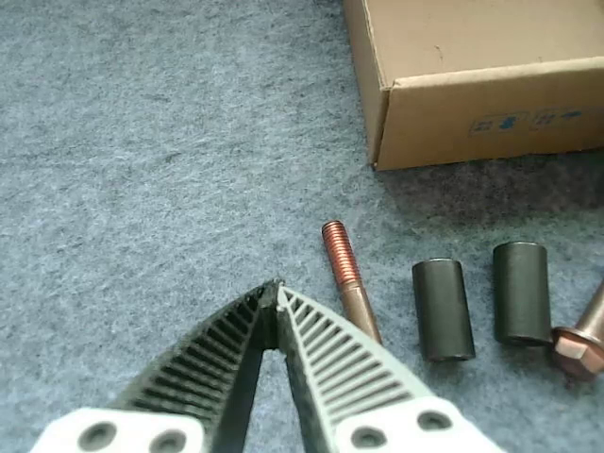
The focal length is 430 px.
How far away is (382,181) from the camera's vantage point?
0.183m

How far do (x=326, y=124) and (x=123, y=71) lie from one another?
4.39 inches

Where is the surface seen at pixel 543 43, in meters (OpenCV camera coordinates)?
(0.114, -0.086, 0.201)

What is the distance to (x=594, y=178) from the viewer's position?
175 millimetres

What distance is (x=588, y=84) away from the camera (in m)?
0.139

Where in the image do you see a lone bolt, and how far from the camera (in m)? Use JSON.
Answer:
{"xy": [351, 284], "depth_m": 0.159}

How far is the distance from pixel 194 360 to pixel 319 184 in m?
0.108

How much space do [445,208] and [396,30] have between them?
0.097 meters

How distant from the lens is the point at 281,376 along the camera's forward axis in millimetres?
157

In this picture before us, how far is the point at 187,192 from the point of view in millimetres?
190

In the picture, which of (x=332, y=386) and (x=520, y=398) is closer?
(x=332, y=386)

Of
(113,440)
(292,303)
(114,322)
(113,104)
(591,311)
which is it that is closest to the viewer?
(113,440)

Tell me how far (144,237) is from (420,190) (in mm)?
119

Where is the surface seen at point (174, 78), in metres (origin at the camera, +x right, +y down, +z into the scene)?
(-0.065, -0.075, 0.216)

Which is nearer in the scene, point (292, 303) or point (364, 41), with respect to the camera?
point (292, 303)

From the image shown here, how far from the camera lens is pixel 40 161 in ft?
0.670

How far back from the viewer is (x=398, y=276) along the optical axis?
0.548ft

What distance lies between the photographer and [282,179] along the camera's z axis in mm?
188
